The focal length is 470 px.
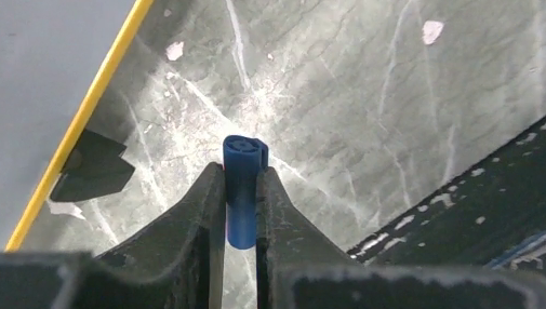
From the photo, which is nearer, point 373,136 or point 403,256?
point 373,136

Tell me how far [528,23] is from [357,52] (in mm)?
76

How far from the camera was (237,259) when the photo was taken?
237mm

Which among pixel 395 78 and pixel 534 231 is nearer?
pixel 395 78

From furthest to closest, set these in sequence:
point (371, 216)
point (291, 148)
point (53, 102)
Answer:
1. point (371, 216)
2. point (291, 148)
3. point (53, 102)

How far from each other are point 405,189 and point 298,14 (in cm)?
10.3

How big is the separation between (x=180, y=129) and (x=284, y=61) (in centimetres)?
5.3

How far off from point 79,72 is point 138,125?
2.03 inches

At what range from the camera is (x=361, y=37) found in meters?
0.19

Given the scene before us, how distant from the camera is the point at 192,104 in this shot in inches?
7.66

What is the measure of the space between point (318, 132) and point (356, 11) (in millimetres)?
55

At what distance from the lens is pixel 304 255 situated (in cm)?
8.0

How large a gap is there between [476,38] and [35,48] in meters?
0.17

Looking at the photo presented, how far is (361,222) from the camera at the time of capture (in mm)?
237

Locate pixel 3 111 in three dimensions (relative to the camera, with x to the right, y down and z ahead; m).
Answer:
(-0.078, -0.012, 0.132)

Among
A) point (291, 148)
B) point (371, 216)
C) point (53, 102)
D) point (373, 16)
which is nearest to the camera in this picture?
point (53, 102)

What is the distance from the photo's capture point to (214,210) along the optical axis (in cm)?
11.2

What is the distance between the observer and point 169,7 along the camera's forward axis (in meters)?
0.17

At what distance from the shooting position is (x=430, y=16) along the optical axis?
0.625ft

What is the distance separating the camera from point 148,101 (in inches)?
7.52

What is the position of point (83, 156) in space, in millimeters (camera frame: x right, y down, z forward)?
(-69, 0, 169)

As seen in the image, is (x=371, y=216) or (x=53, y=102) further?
(x=371, y=216)

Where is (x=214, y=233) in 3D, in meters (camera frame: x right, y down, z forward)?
(-0.014, 0.019, 0.112)
